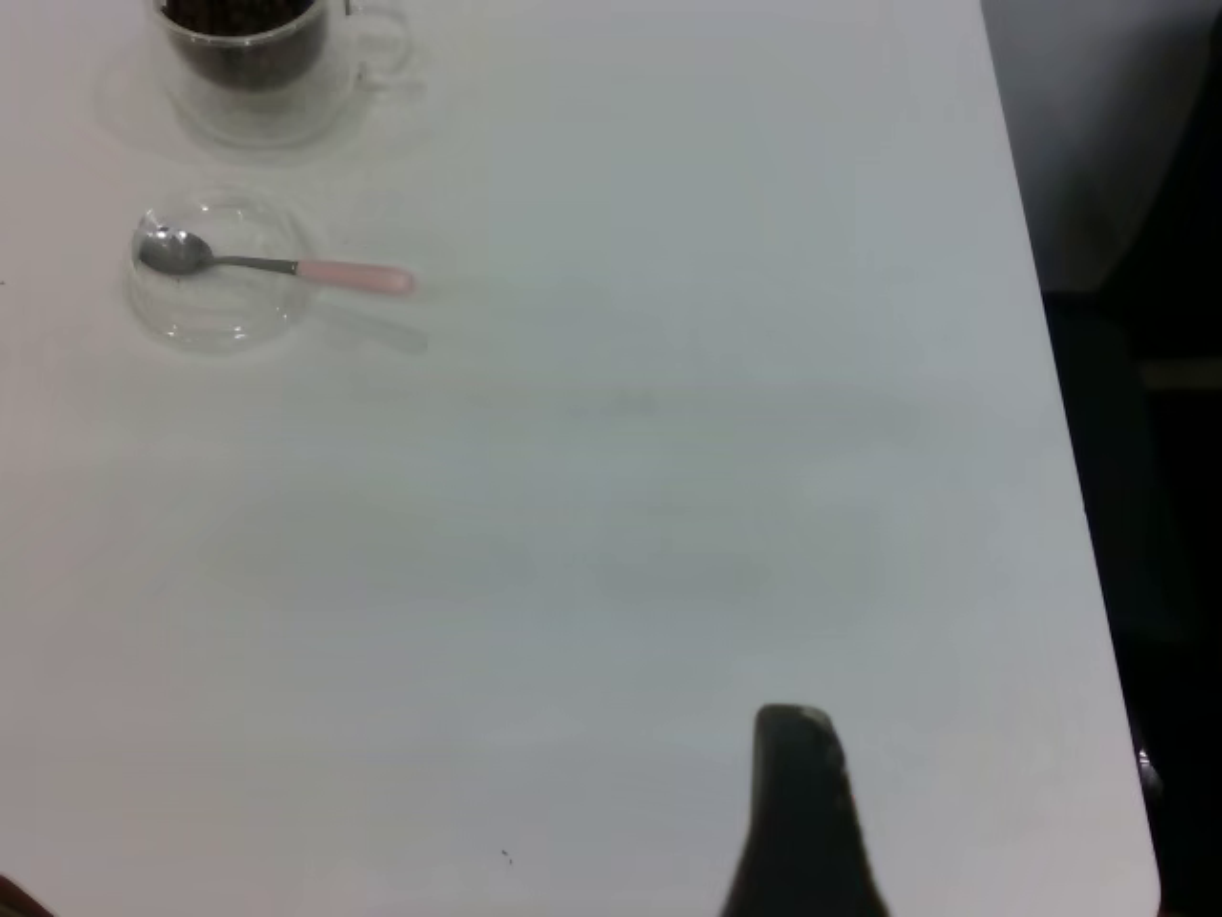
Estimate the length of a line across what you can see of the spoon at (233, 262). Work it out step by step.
Actual span ≈ 12.6 cm
Endpoints: (141, 245), (401, 294)
Span in pixels = sqrt((401 - 141)^2 + (294 - 245)^2) = 265 px
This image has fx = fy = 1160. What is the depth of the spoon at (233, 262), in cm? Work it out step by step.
Distance from the camera = focal length * actual span / span in pixels = 1160 * 12.6 / 265 = 55.2 cm
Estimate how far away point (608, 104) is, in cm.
62.0
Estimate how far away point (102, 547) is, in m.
0.49
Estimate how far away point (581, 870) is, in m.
0.44
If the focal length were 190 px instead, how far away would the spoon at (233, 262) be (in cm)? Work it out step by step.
Distance from the camera = focal length * actual span / span in pixels = 190 * 12.6 / 265 = 9.0 cm
